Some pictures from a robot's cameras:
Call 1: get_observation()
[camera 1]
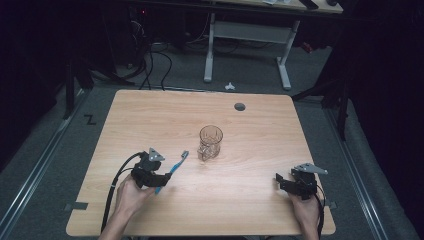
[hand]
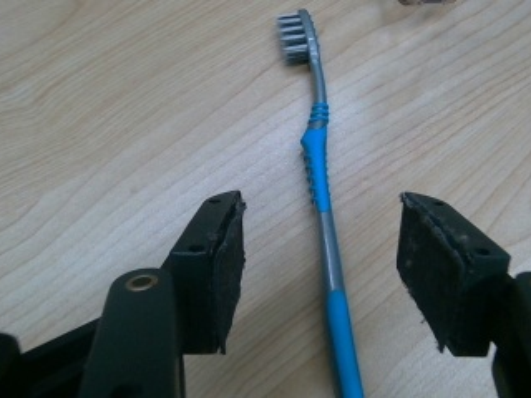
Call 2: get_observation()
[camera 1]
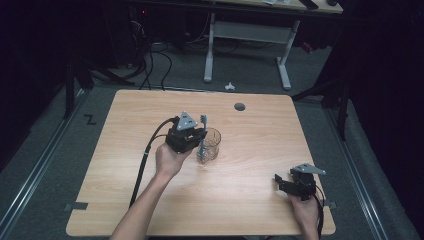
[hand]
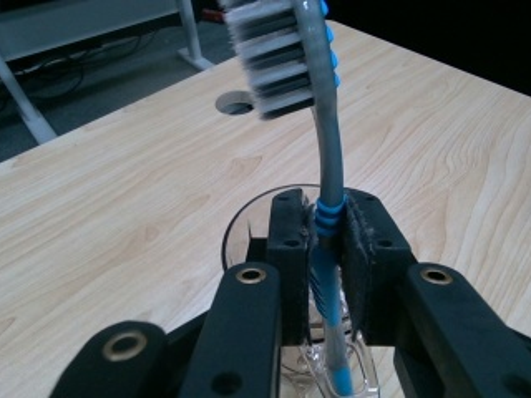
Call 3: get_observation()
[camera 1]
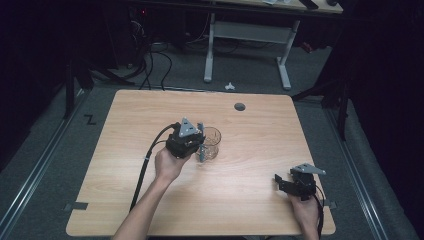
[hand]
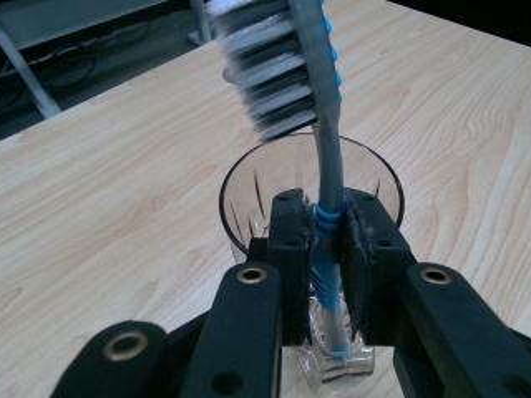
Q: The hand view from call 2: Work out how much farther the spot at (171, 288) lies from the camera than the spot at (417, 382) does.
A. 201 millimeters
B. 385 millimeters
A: A
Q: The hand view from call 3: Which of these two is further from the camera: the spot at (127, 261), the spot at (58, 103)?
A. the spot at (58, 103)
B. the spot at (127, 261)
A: A
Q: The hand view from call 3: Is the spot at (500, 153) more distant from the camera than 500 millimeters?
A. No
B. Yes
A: A
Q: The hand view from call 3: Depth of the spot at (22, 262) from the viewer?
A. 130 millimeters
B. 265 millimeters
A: B
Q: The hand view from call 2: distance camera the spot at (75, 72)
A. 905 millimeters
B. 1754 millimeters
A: B
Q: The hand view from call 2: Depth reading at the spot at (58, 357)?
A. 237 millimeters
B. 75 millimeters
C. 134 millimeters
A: A
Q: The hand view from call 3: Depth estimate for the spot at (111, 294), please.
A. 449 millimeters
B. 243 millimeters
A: B
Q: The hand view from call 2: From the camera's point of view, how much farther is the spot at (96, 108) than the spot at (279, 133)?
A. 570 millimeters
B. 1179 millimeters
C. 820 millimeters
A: B
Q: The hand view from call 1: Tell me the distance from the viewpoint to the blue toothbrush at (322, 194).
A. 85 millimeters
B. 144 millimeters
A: B
